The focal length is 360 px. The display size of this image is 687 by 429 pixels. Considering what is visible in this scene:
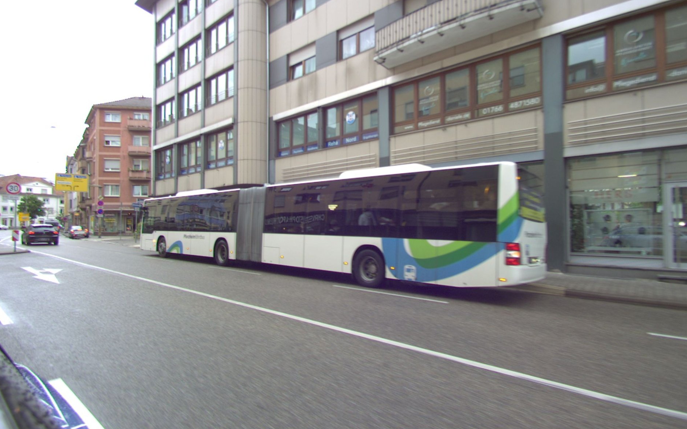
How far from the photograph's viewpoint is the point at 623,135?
9.76 m

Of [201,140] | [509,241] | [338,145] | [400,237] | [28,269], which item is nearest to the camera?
[509,241]

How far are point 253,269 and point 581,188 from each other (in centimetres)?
1054

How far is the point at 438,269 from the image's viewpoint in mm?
7635

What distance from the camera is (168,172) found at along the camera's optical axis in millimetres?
28589

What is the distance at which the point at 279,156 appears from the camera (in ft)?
63.8

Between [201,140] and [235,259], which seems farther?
[201,140]

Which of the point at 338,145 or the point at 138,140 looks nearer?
the point at 338,145

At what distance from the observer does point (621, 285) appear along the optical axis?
8.53m

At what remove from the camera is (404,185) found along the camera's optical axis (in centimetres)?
844

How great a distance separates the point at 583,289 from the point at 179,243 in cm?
1422

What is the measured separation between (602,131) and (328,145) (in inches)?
414

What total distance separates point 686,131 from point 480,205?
216 inches

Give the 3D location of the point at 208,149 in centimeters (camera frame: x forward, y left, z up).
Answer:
(2208, 824, 386)

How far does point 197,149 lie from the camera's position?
75.5ft

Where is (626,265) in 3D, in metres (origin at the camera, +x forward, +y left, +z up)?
(9.93, -7.60, -1.34)

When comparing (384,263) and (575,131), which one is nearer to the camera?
(384,263)

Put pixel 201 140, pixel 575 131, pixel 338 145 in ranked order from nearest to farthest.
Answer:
pixel 575 131, pixel 338 145, pixel 201 140

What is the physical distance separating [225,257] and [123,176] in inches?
1671

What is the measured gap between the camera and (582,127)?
34.0 feet

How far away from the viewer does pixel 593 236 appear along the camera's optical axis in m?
10.8

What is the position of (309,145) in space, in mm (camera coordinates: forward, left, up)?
(17867, 1696, 3325)

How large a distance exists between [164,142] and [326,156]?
15.0m
